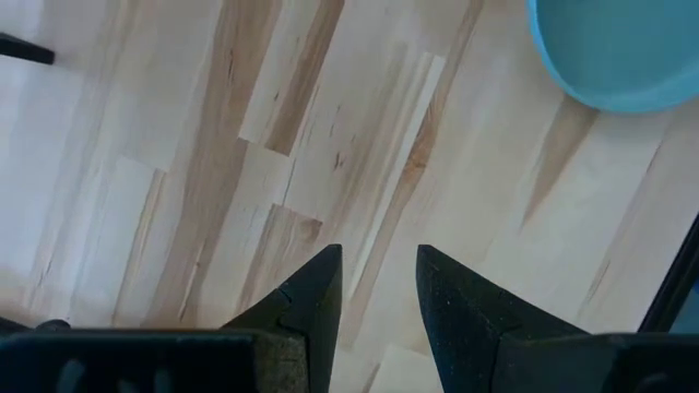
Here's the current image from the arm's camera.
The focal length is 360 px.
The estimated depth of the teal plate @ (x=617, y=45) from the camera is 0.261 metres.
To be aimed dead at the teal plate, I should move in my camera view up.
Relative to the gripper, the teal plate is on the right.
